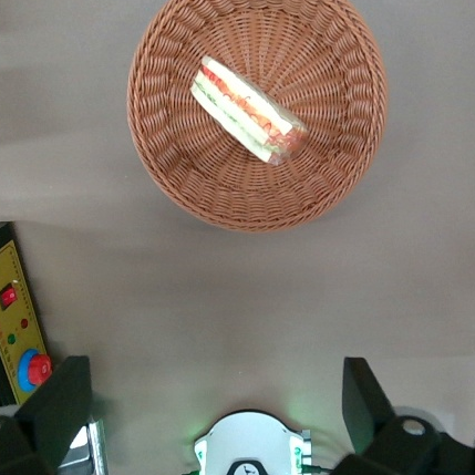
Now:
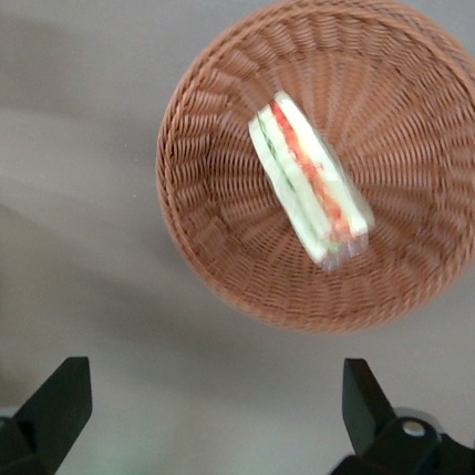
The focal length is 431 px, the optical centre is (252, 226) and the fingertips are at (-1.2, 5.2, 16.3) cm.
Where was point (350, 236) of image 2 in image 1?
[282, 135]
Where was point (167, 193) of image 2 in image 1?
[149, 160]
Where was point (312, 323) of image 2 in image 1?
[289, 218]
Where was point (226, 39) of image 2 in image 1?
[151, 31]
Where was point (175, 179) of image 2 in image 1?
[152, 149]
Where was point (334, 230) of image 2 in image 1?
[271, 136]
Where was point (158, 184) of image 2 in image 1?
[140, 156]
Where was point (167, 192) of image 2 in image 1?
[149, 159]
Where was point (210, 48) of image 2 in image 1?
[142, 42]
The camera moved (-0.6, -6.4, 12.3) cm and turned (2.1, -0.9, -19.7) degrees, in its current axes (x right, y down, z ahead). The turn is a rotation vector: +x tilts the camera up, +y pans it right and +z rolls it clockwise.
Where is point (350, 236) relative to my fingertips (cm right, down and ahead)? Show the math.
In image 1: (282, 135)
Lens distortion: small
Corrected for the turn = (282, 135) rotated by (-2.1, 0.9, 19.7) degrees = (315, 167)
Parallax in y = 167 − 236 = -69 px
Pixels from centre = 167 − 226 = -59 px
Depth = (focal length × move down − pixels from centre × move ahead) / parallax = (431 × (-6.4) − (-59) × 12.3) / (-69) = (-2758.4 − (-725.7)) / (-69) = -2032.7 / (-69) = 29.5 cm
Right of the camera = (x − centre x) × depth / focal length = (350 − 252) × 29.5 / 431 = 6.7 cm
Down from the camera = (y − centre y) × depth / focal length = (236 − 226) × 29.5 / 431 = 0.7 cm
From the fingertips = (right, down, depth) − fingertips = (6.7, 0.7, 29.5) − (-1.2, 5.2, 16.3) = (7.9, -4.5, 13.2) cm
If I closed now, would that point be between the fingertips? no
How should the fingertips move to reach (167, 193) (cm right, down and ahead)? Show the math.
In image 1: (149, 160)
Lens distortion: small
Corrected for the turn = (149, 160) rotated by (-2.1, 0.9, 19.7) degrees = (182, 147)
Parallax in y = 147 − 193 = -46 px
Pixels from centre = 147 − 226 = -79 px
Depth = (focal length × move down − pixels from centre × move ahead) / parallax = (431 × (-6.4) − (-79) × 12.3) / (-46) = (-2758.4 − (-971.7)) / (-46) = -1786.7 / (-46) = 38.8 cm
Right of the camera = (x − centre x) × depth / focal length = (167 − 252) × 38.8 / 431 = -7.7 cm
Down from the camera = (y − centre y) × depth / focal length = (193 − 226) × 38.8 / 431 = -3.0 cm
From the fingertips = (right, down, depth) − fingertips = (-7.7, -3.0, 38.8) − (-1.2, 5.2, 16.3) = (-6.5, -8.2, 22.5) cm
If I closed now, would that point be between the fingertips? no
